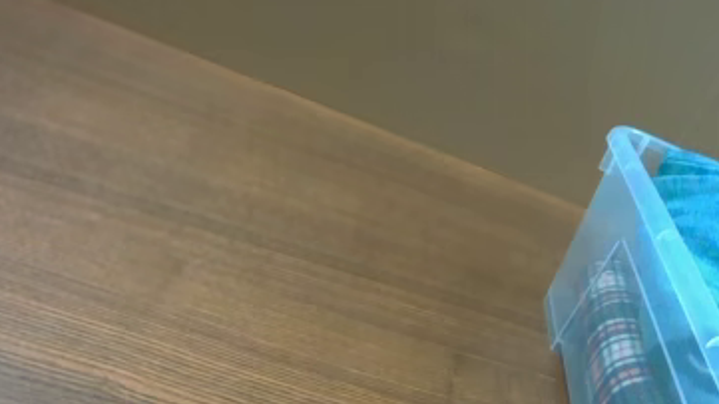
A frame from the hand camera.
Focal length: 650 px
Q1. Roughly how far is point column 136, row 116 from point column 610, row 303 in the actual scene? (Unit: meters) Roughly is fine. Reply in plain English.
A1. The real-world distance between point column 136, row 116 and point column 610, row 303 is approximately 0.36 m.

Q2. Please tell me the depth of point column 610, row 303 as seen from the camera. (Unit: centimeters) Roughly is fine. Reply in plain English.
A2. Along the camera's viewing axis, point column 610, row 303 is 36 cm out.

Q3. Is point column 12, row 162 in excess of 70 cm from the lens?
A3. No

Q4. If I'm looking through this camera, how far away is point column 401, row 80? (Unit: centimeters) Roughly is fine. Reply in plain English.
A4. Point column 401, row 80 has a depth from the camera of 61 cm.

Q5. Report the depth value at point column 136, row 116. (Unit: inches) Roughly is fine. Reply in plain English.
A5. The camera is separated from point column 136, row 116 by 20 in.

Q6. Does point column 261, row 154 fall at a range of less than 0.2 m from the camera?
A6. No

